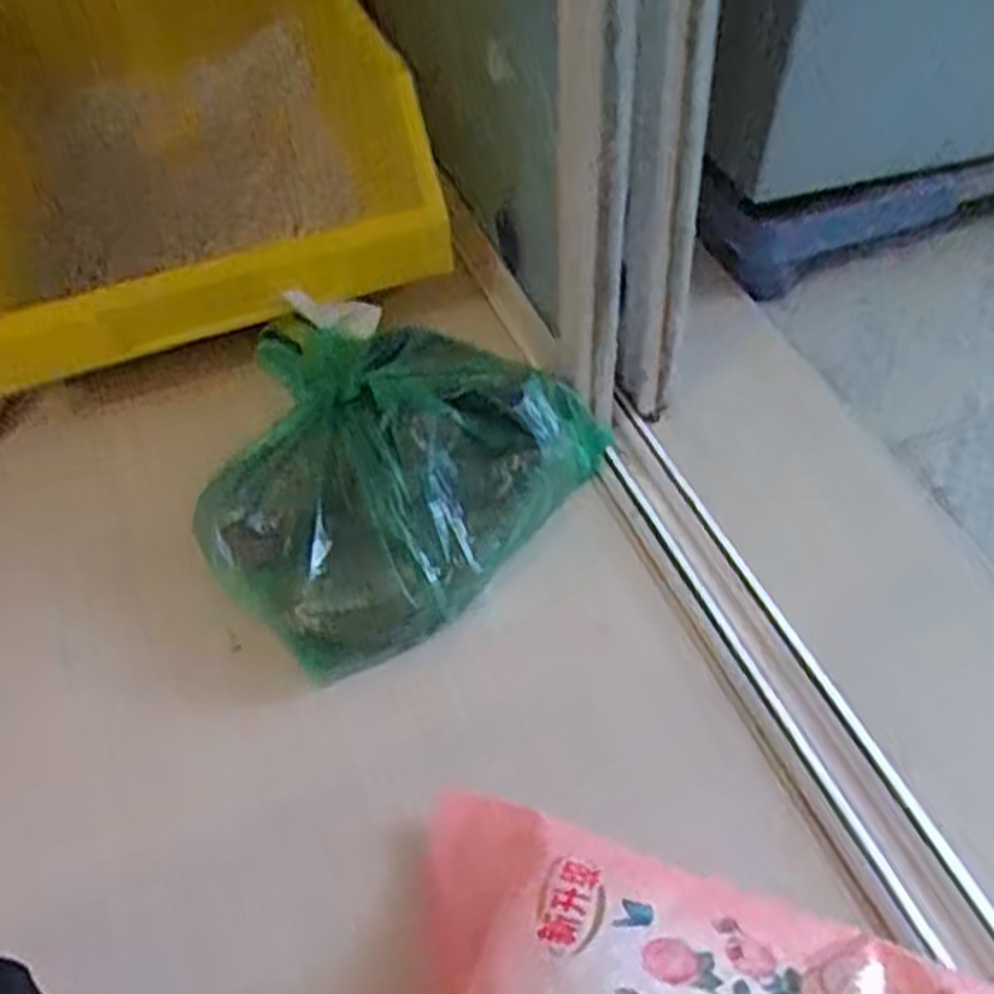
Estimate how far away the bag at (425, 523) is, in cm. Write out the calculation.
Opposite edges: (555, 377), (292, 655)
Actual span ≈ 29.4 cm
Span in pixels = √((555 − 292)² + (655 − 377)²) = 383 px
Focal length ≈ 970 px
Depth = focal length × actual span ÷ span in pixels = 970 × 29.4 ÷ 383 = 74.5 cm
